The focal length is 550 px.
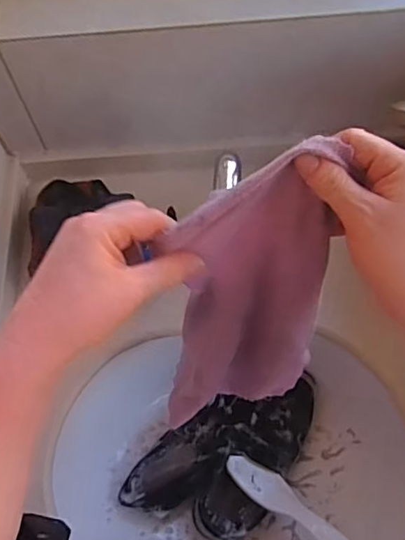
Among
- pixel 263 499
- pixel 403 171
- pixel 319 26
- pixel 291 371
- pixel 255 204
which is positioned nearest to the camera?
pixel 403 171

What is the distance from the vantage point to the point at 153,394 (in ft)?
2.51

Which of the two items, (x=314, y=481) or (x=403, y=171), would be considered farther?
(x=314, y=481)

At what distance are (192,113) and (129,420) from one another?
1.357 feet

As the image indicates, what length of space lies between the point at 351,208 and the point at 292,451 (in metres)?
0.50

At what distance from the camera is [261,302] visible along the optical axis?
42.6 cm

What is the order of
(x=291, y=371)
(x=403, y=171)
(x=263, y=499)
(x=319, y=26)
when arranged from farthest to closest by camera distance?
(x=263, y=499) > (x=319, y=26) > (x=291, y=371) > (x=403, y=171)

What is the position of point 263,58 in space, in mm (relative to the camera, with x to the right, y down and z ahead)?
(71, -242, 636)

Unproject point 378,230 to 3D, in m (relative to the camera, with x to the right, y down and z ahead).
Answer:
(0.100, -0.022, 0.309)

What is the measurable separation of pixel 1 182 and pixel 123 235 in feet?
1.50

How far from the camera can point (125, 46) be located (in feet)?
1.99

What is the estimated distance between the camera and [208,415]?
771 millimetres

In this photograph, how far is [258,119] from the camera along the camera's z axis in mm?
715

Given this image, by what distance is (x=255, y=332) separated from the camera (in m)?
0.47

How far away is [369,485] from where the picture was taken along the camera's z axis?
686 millimetres

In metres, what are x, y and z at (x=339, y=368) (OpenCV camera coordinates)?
(0.194, 0.139, 0.763)

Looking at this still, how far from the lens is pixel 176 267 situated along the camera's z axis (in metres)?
0.35

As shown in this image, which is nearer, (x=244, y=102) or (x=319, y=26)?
(x=319, y=26)

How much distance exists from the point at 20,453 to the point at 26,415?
2.6cm

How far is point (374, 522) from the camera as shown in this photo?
2.133 feet

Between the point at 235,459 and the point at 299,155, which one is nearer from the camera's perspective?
the point at 299,155

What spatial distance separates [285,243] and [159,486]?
483 millimetres

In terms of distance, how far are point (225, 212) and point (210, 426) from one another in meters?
0.49
